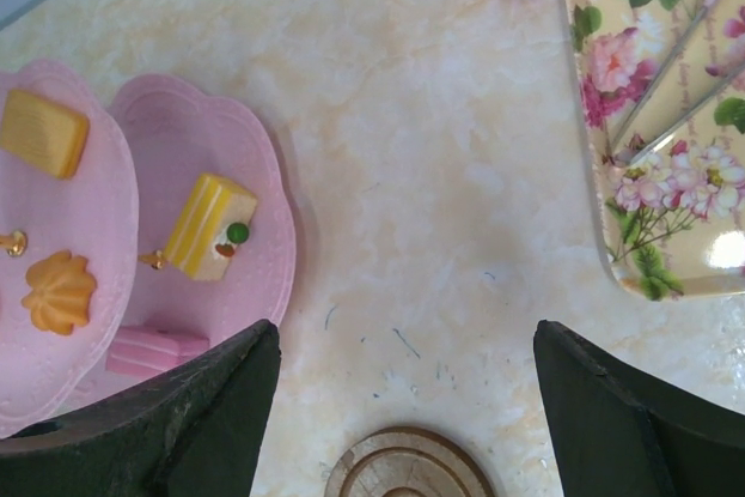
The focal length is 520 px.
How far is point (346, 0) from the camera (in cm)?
34.4
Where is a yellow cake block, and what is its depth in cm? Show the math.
Position in the image: (44, 129)
Edges: (30, 163), (53, 102)
Span in pixels = √((53 − 30)² + (163 − 102)²) = 65 px
Real span ≈ 3.6 cm
Depth = focal length × real span / span in pixels = 520 × 3.6 / 65 = 28.8 cm
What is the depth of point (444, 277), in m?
0.31
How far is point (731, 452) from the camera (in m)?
0.06
